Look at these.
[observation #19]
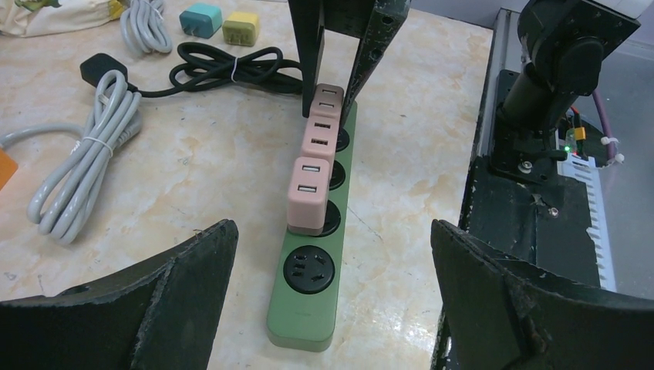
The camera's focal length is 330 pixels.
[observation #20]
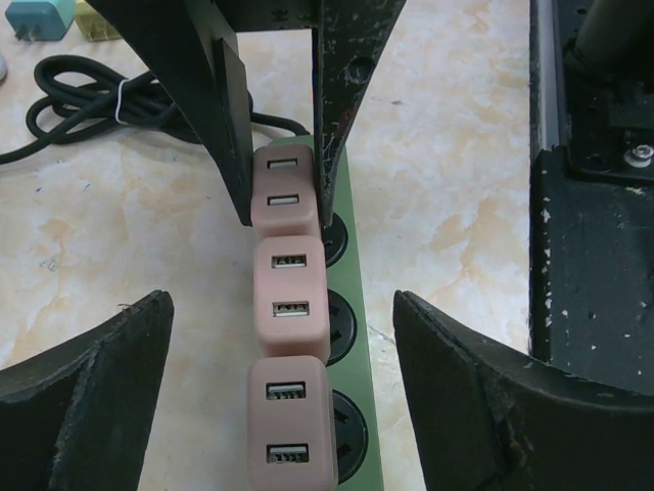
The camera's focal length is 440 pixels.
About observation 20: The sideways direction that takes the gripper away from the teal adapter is right.
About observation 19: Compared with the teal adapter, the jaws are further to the right in the image.
